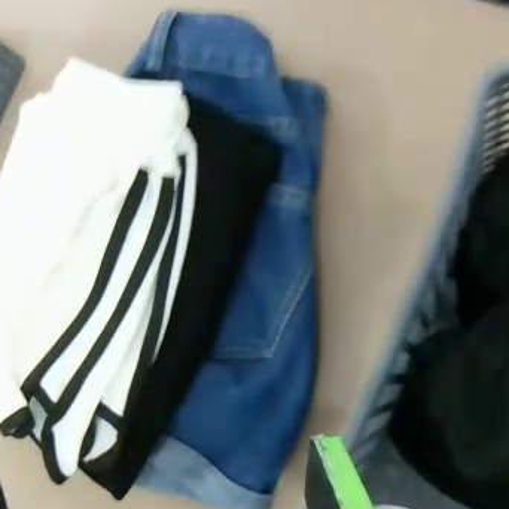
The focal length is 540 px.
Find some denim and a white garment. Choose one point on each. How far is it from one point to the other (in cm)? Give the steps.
Denim: pixel (235, 427), depth ≈ 34.7 cm
White garment: pixel (100, 131), depth ≈ 32.0 cm
Difference across the image ≈ 20.5 cm
Depth difference = 34.7 - 32.0 = 2.7 cm
Straight-line distance = √(difference across the image² + depth difference²) = √(20.5² + 2.7²) = 20.7 cm
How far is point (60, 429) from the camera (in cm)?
34.8
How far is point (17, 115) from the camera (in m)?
0.509
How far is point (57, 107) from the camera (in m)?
0.339
